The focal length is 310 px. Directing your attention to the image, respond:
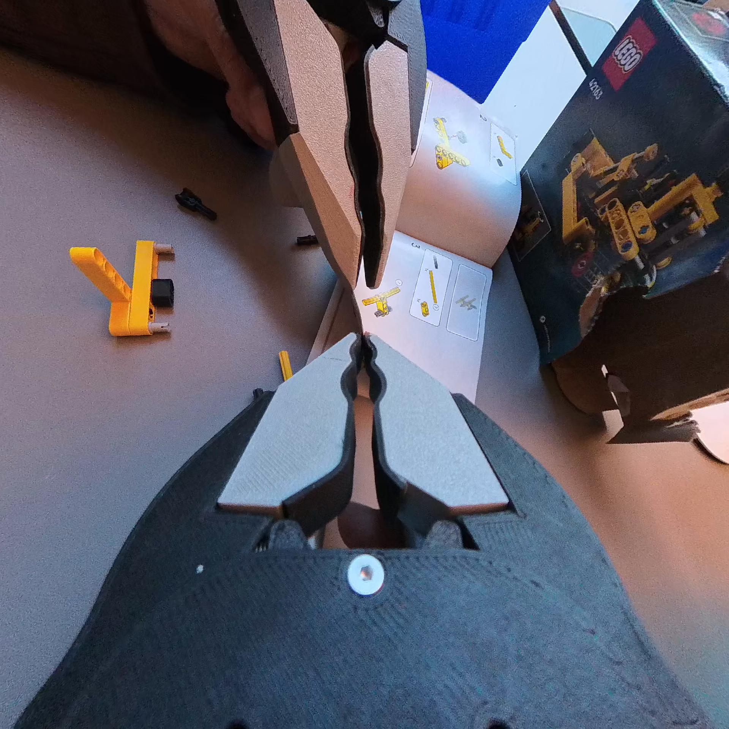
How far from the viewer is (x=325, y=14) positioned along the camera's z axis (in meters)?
0.125

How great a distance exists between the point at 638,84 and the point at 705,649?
0.295 metres

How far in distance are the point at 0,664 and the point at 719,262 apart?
297mm

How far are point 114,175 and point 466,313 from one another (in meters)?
0.230

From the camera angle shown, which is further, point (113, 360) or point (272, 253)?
point (272, 253)

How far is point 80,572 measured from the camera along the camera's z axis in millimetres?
120

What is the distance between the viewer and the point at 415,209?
0.199m

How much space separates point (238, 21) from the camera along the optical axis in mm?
100

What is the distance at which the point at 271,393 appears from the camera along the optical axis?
0.314 feet

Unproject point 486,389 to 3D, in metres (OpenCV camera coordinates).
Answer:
(0.076, 0.016, 0.191)

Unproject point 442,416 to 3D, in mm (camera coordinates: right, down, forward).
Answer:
(22, 15, 87)

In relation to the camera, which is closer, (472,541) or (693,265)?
(472,541)

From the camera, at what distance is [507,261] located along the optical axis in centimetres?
23.4

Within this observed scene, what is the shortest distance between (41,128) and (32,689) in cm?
27.2

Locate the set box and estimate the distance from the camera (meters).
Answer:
[631,205], 0.151 meters

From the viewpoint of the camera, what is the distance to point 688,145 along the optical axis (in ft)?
0.419

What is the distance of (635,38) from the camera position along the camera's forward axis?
0.469 feet

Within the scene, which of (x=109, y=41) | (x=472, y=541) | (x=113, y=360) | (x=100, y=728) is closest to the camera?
(x=100, y=728)
